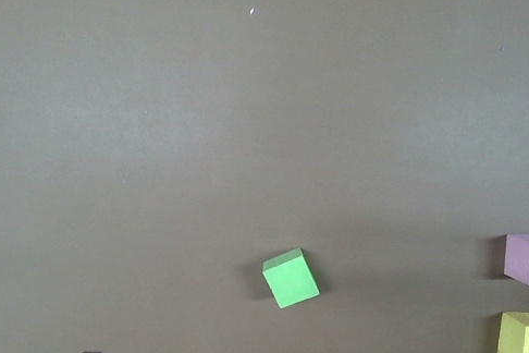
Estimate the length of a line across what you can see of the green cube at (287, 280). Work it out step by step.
Physical size ≈ 6.2 cm
Edge pixels: (269, 288), (310, 270)
Size in pixels = √((310 − 269)² + (288 − 270)²) = 45 px
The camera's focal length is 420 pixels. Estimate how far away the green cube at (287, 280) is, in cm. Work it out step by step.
Depth = focal length × physical size ÷ size in pixels = 420 × 6.2 ÷ 45 = 57.9 cm
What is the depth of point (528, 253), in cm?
57.8
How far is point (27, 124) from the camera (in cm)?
61.9
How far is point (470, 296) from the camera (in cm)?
64.5
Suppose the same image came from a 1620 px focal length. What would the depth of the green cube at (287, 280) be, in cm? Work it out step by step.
Depth = focal length × physical size ÷ size in pixels = 1620 × 6.2 ÷ 45 = 223.2 cm
